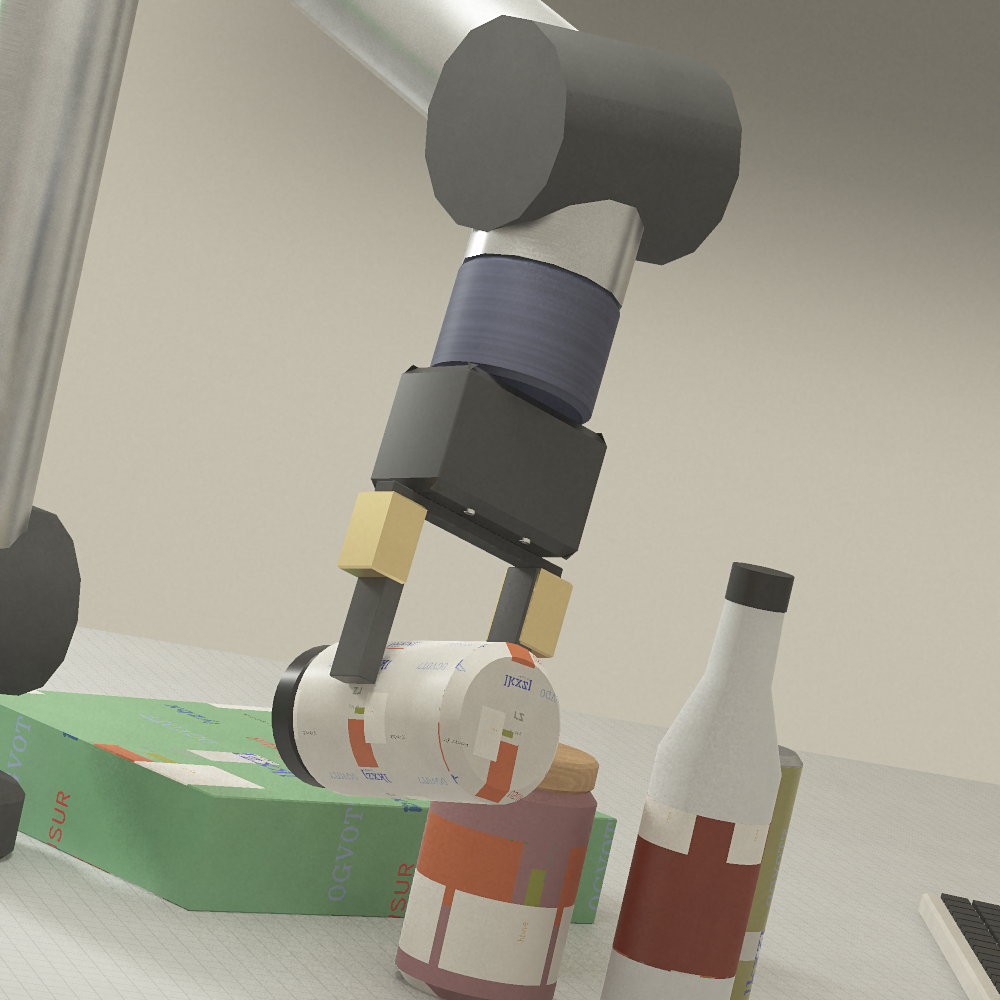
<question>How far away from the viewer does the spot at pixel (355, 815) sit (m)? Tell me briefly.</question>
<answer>In camera coordinates, the spot at pixel (355, 815) has a depth of 2.18 metres.</answer>
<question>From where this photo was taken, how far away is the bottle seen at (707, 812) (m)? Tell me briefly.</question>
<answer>The bottle seen at (707, 812) lies at roughly 2.02 metres from the camera.</answer>
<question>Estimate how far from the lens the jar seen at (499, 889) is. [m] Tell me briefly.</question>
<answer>The camera sees the jar seen at (499, 889) at a depth of 2.04 metres.</answer>
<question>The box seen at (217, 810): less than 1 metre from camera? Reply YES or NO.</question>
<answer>NO</answer>
